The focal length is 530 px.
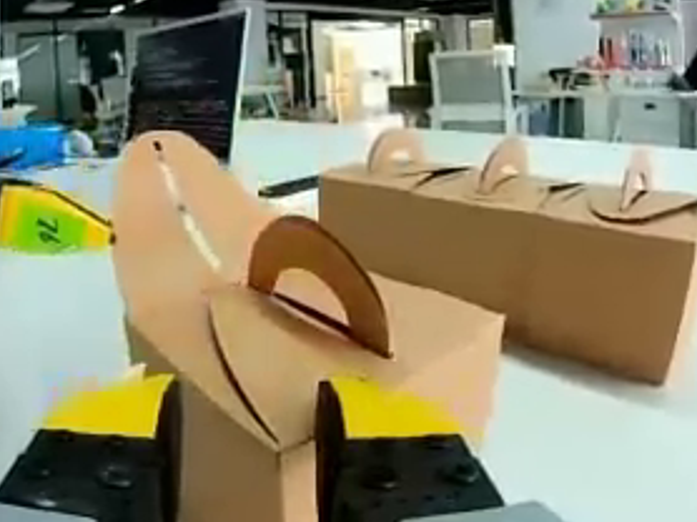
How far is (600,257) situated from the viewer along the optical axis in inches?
10.44

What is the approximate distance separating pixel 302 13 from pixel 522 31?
2.291m

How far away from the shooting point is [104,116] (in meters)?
5.079

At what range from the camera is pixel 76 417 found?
85 mm

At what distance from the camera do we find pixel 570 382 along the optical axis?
10.67 inches

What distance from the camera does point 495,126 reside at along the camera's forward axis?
2.671 metres

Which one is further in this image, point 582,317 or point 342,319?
point 582,317

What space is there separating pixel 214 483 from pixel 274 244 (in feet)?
0.275

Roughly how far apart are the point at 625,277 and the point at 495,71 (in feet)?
8.506

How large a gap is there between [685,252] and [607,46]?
3881 millimetres

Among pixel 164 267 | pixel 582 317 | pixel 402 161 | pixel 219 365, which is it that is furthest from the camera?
pixel 402 161

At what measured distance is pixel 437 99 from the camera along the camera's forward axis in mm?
2771

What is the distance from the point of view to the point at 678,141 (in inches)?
100.85

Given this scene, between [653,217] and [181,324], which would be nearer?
[181,324]

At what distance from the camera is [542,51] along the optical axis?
4.691 m

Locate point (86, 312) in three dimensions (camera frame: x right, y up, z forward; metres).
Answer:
(-0.187, -0.045, 0.353)

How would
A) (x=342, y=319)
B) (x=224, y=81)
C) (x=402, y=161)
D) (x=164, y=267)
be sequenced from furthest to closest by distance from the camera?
1. (x=224, y=81)
2. (x=402, y=161)
3. (x=164, y=267)
4. (x=342, y=319)

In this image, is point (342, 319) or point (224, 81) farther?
point (224, 81)

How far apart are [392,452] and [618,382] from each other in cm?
23.0

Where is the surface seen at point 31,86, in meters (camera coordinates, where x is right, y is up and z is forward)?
(-3.449, 1.796, 4.780)

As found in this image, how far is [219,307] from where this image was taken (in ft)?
0.603

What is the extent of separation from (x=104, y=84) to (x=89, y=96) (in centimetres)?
23.0

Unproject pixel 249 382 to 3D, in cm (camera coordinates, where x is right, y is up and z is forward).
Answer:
(-2.6, -3.5, 14.5)
